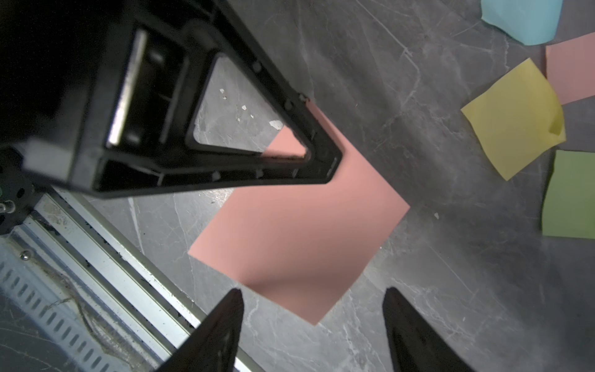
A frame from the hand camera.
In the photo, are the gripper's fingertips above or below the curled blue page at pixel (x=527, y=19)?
below
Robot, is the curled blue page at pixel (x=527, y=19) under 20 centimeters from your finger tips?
no
